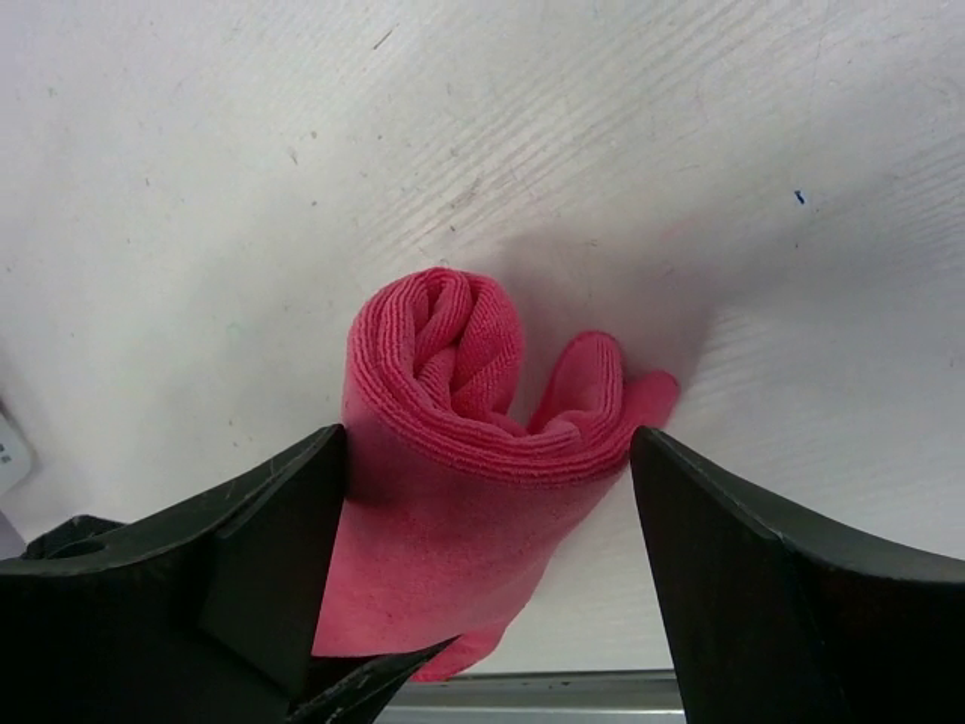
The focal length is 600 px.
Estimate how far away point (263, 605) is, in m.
0.096
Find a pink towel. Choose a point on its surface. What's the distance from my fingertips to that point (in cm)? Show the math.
Where the fingertips would meet: pixel (489, 443), depth ≈ 14.9 cm
Pink towel: pixel (463, 501), depth ≈ 14.1 cm
Forward = object depth - fingertip depth = 14.1 - 14.9 = -0.8 cm
Right of the fingertips ≈ -0.6 cm
Down from the fingertips ≈ 1.3 cm
Straight-line distance = √(forward² + right² + down²) = √((-0.8)² + (-0.6)² + 1.3²) = 1.6 cm
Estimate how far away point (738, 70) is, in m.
0.154
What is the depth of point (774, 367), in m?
0.182
